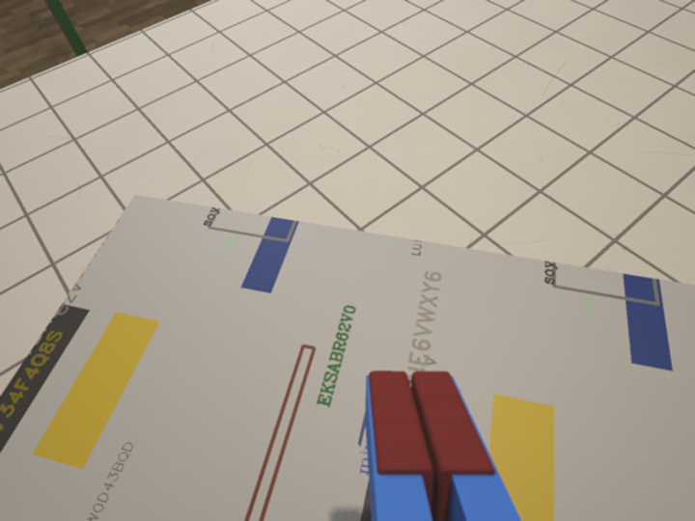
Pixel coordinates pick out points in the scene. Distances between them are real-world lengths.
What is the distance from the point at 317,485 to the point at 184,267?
0.122 metres

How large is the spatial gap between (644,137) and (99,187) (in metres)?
0.315

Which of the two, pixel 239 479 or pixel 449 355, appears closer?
pixel 239 479

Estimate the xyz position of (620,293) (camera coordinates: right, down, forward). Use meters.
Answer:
(0.124, 0.015, 0.210)

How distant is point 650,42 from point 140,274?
359mm

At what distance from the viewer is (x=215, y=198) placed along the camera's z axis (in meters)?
0.257

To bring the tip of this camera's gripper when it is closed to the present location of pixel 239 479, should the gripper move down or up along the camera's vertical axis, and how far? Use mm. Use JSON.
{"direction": "down", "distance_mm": 48}

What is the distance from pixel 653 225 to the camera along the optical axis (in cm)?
23.0

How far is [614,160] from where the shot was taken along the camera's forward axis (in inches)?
10.11

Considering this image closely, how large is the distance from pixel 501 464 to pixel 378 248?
0.359ft

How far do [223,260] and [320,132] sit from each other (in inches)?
4.10

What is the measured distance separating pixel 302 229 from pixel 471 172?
0.100 metres

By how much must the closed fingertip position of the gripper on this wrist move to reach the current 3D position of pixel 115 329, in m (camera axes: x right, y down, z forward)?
(-0.123, -0.003, 0.098)

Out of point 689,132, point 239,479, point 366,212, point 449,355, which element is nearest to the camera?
point 239,479

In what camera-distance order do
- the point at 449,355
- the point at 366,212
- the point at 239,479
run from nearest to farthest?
1. the point at 239,479
2. the point at 449,355
3. the point at 366,212

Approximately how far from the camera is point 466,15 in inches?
13.77

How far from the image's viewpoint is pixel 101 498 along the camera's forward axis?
0.173 meters

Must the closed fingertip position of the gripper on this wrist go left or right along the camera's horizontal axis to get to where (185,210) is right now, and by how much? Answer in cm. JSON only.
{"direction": "left", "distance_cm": 10.4}

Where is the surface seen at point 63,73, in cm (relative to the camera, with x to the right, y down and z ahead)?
(-20.7, -13.6, 33.6)

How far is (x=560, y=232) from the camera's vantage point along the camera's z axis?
9.10 inches

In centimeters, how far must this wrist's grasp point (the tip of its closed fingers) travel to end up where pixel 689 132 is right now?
26.0

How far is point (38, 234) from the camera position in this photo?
0.249m

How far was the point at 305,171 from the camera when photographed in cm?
26.6

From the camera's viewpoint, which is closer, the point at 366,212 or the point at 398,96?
the point at 366,212

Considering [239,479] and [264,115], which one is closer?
[239,479]

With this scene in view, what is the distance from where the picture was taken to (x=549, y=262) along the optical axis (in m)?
0.221

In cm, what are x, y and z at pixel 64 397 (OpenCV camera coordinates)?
(-12.0, 5.8, 19.6)
